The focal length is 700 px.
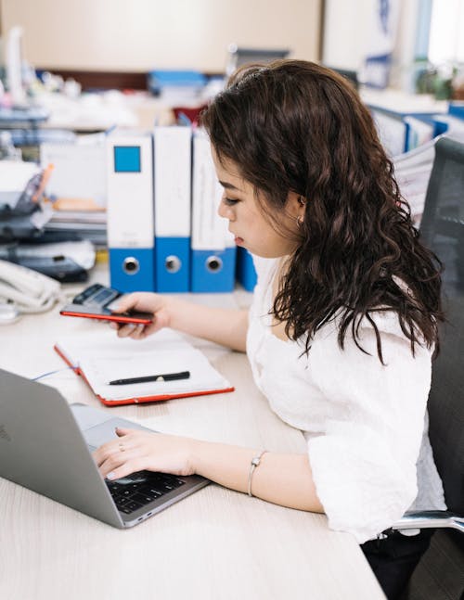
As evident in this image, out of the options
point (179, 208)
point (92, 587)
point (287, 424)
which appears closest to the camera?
point (92, 587)

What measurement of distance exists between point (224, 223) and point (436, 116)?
61 centimetres

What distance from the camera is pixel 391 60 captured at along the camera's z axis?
4359 millimetres

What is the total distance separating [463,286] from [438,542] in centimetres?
41

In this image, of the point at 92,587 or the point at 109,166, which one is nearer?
the point at 92,587

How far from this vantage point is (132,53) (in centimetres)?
513

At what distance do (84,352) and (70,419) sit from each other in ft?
1.75

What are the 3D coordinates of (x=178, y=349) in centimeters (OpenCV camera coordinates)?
(-10, 9, 130)

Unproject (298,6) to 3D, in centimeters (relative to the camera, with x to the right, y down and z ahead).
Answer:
(49, -214, 509)

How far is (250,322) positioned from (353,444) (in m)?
0.47

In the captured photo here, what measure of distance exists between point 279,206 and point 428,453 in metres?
0.51

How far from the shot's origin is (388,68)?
4348mm

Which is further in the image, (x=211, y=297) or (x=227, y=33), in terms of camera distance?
(x=227, y=33)

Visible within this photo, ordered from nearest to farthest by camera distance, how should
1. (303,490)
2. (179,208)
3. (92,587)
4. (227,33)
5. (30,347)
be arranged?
(92,587), (303,490), (30,347), (179,208), (227,33)

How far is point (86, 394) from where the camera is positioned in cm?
113

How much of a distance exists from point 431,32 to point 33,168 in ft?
9.97

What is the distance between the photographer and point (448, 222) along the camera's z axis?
1.13m

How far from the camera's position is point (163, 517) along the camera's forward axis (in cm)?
83

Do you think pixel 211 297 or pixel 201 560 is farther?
pixel 211 297

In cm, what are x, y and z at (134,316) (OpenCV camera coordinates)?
(-18, 3, 128)

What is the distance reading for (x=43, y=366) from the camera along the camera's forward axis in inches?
48.1

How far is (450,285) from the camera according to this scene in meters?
1.10

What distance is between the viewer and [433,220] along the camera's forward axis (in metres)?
1.18
